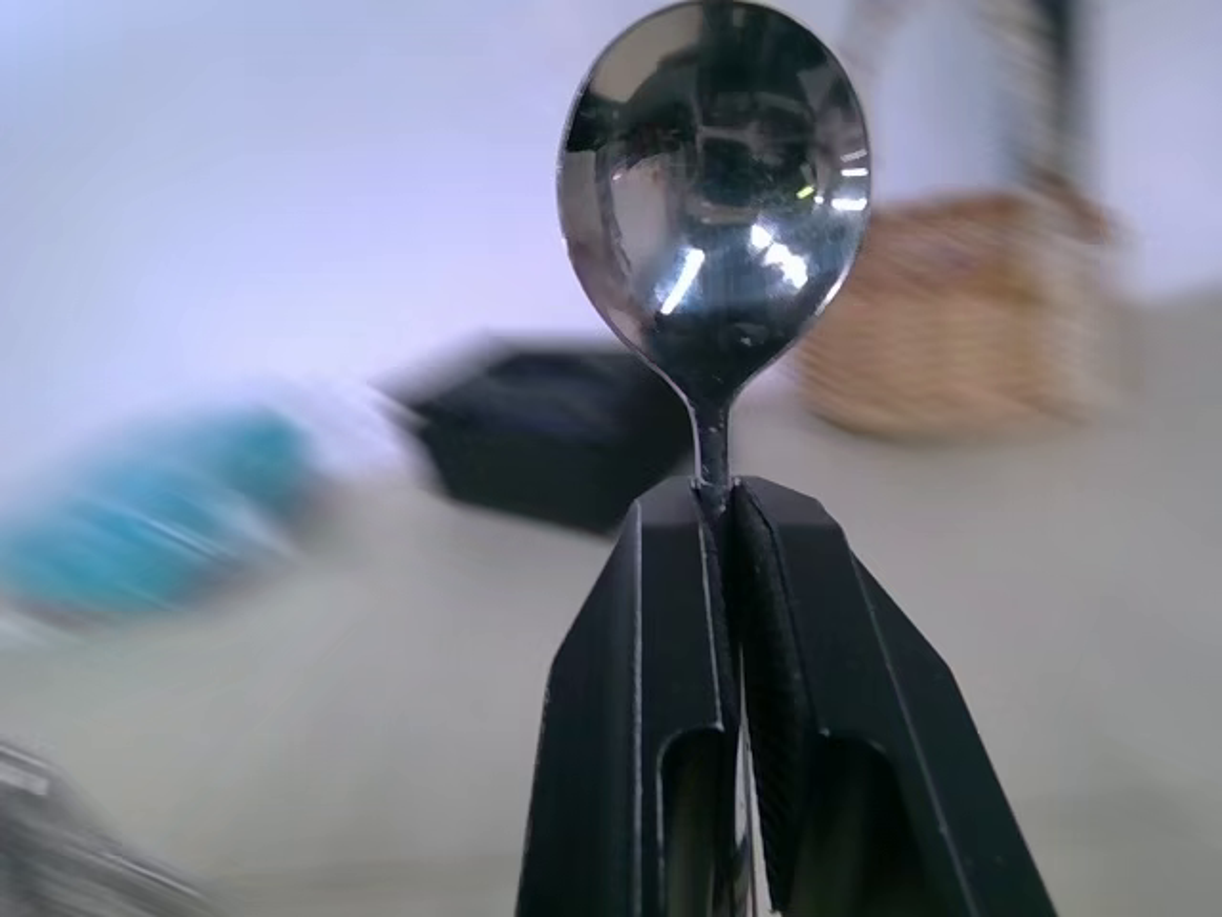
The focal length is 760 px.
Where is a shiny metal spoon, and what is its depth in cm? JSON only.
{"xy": [715, 153], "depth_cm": 10.6}
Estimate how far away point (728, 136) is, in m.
0.106
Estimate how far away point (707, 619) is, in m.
0.066
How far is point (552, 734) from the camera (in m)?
0.060
